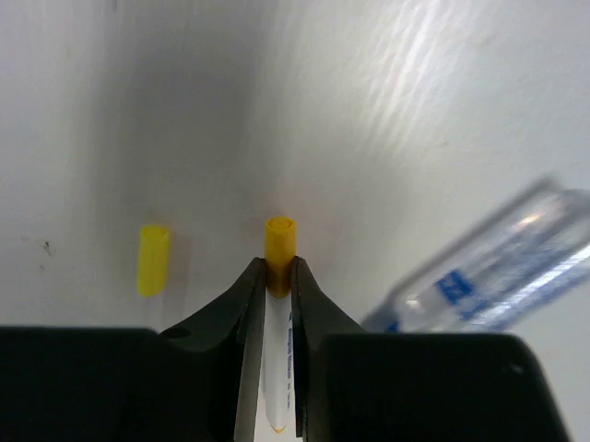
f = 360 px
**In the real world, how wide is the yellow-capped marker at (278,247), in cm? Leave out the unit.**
1.2

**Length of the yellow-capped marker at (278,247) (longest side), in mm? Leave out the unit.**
34

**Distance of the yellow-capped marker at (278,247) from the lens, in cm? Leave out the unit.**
13.8

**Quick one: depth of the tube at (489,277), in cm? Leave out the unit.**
15.1

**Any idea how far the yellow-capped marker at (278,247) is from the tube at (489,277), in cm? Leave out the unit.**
9.0

